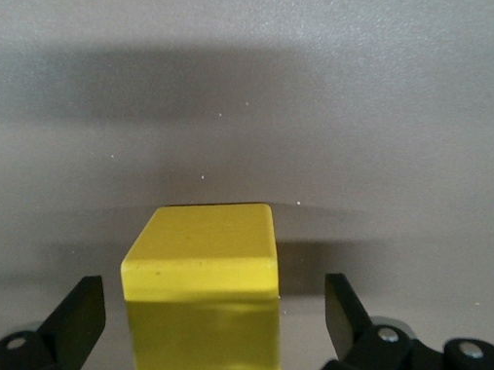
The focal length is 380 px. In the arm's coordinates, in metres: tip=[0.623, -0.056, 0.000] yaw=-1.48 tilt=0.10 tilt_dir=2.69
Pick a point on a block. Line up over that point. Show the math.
Block: at (200, 277)
Where the gripper would land: (215, 283)
Offset right in the picture ≈ -0.001 m
Offset up in the picture ≈ 0.025 m
Picture right, in the arm's axes = (cos(yaw), sin(yaw)) = (cos(-1.48), sin(-1.48)) = (0.091, -0.996)
Picture up, in the arm's axes = (-sin(yaw), cos(yaw)) = (0.996, 0.091)
Move = offset right × picture right + offset up × picture up = -0.001 × (0.091, -0.996) + 0.025 × (0.996, 0.091) = (0.025, 0.003) m
New position = tip + move = (0.623, -0.056) + (0.025, 0.003) = (0.648, -0.053) m
Length of the move = √(0.025² + 0.003²) = 0.025 m
Lined up to begin with (within 0.02 m)? 0.025 ≥ 0.02, so no
